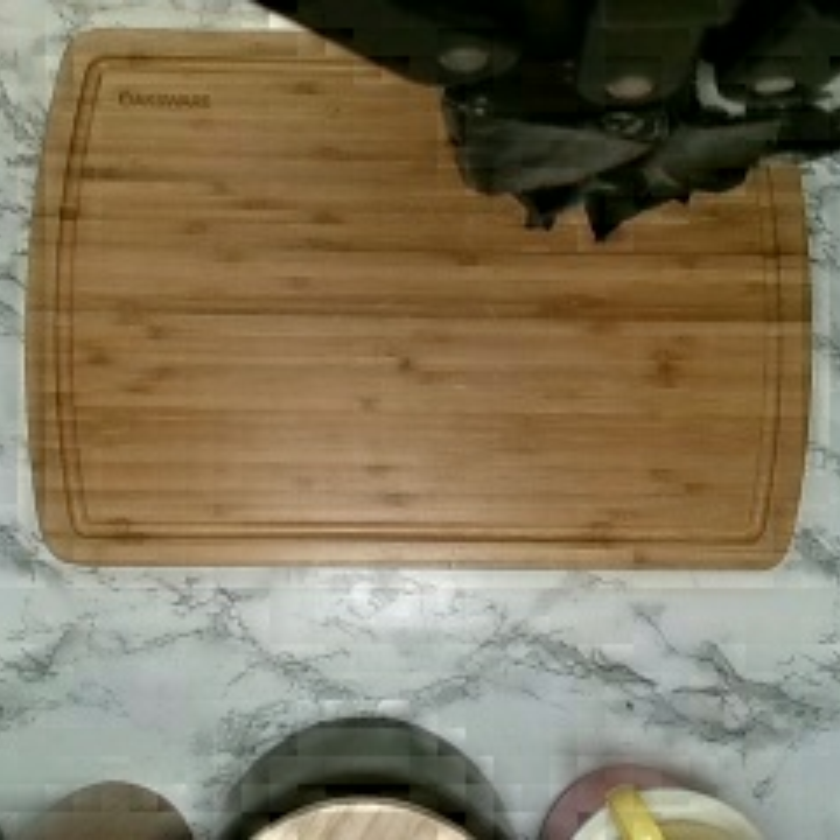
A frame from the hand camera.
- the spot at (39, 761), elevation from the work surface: 0.000 m.
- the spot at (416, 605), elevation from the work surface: 0.000 m.
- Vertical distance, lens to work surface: 0.594 m.
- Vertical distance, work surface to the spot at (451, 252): 0.019 m.
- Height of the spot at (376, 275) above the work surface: 0.019 m.
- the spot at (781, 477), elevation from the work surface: 0.021 m.
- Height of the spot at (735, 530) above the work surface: 0.018 m.
